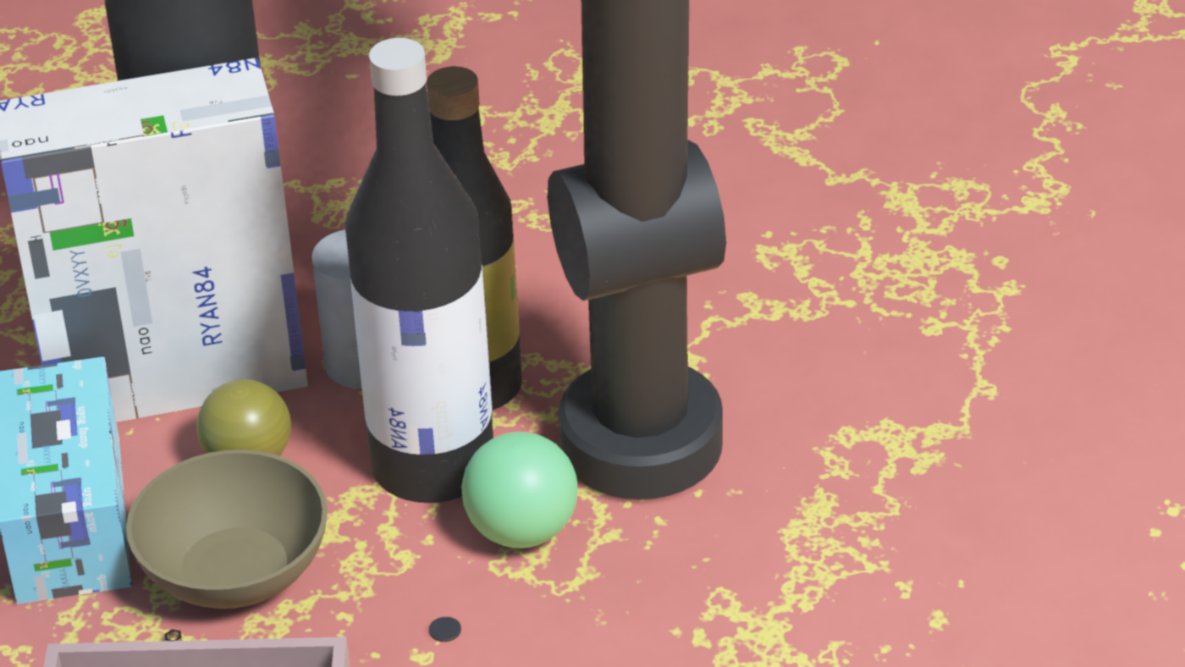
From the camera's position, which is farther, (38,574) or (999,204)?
(999,204)

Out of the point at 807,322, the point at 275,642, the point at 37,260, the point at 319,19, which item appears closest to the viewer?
the point at 275,642

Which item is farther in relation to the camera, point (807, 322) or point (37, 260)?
point (807, 322)

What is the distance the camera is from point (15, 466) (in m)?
1.696

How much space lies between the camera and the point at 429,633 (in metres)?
1.677

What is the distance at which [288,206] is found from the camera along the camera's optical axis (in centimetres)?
198.6

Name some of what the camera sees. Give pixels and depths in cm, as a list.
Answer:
- coin (444, 629): 167.8 cm

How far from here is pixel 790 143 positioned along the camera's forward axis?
2023mm

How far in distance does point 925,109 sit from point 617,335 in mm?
440

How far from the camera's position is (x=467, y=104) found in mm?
1690

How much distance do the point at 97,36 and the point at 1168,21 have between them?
2.554ft

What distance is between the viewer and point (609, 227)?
163.6cm

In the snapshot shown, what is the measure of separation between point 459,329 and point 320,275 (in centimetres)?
14.6

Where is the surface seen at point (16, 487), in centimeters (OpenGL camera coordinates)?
(-33.0, -8.9, -168.2)

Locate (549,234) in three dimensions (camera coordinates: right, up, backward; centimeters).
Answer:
(-2.8, 6.6, -195.5)

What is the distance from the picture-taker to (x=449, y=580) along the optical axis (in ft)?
5.612

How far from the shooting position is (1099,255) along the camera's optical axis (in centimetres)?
192.1

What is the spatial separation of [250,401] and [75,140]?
0.188 m
